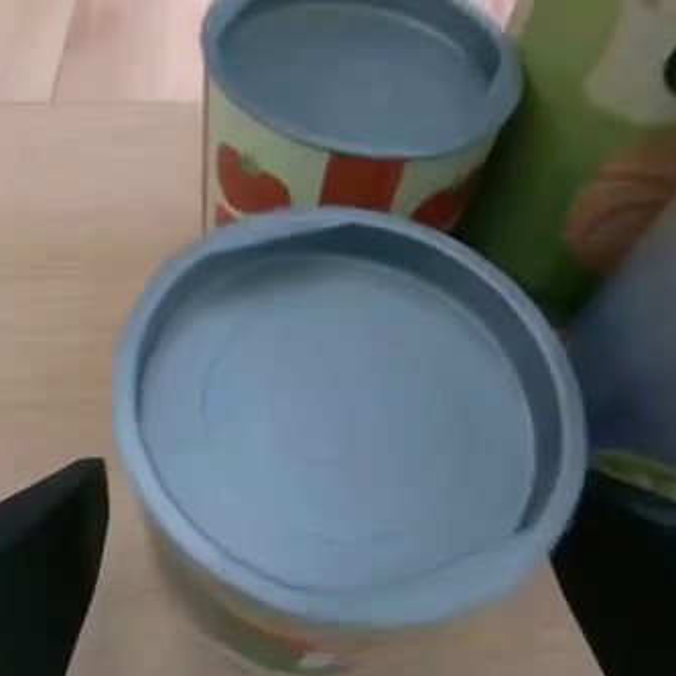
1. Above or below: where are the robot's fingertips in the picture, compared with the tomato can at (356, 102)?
below
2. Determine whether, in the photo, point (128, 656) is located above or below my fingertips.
below
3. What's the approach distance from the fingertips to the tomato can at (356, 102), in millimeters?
47 mm
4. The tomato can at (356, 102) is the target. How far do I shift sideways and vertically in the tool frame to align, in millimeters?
right 7 mm; up 59 mm
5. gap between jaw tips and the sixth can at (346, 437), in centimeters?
2.5 cm
